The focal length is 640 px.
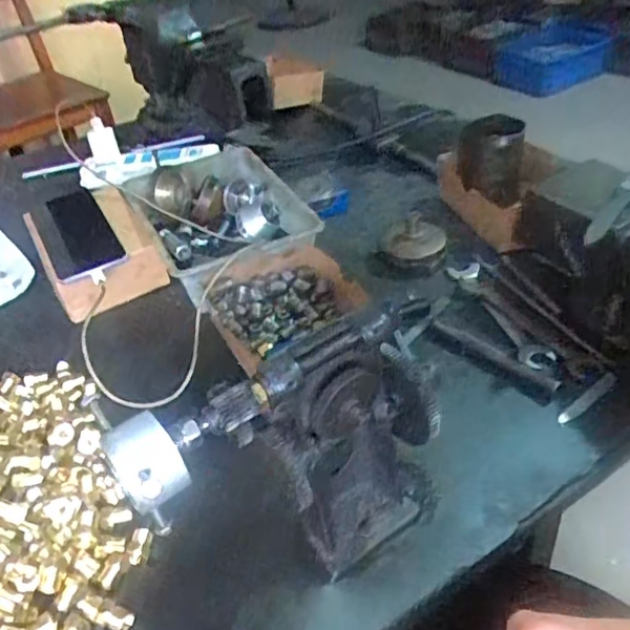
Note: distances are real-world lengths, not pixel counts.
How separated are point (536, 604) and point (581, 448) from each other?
0.523ft

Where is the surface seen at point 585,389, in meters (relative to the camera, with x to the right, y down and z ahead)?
(0.241, 0.066, 0.567)

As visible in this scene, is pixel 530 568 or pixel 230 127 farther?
pixel 230 127

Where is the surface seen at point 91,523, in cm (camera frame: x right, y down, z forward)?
(-16.6, 15.5, 47.3)

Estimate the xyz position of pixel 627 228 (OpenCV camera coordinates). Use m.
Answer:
(0.283, -0.078, 0.577)

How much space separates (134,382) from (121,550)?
0.28 metres

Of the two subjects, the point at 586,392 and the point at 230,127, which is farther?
the point at 230,127

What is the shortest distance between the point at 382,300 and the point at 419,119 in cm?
41.6

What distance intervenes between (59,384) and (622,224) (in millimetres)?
551

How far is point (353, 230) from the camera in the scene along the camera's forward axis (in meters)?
0.80

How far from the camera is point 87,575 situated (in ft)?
1.52

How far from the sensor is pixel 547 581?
1.926 ft

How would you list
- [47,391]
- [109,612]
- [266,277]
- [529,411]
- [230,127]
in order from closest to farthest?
1. [109,612]
2. [529,411]
3. [47,391]
4. [266,277]
5. [230,127]

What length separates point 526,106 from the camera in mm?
2478

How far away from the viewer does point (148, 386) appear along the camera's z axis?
728mm

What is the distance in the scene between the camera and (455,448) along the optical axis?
20.64 inches

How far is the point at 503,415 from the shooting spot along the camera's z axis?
1.809ft

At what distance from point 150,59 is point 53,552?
0.85 m

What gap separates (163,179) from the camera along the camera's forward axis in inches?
31.47

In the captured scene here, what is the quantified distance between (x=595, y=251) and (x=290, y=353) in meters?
0.34

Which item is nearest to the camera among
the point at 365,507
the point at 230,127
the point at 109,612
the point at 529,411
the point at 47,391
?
the point at 109,612

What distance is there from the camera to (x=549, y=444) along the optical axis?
0.53m

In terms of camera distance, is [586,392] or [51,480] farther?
[586,392]
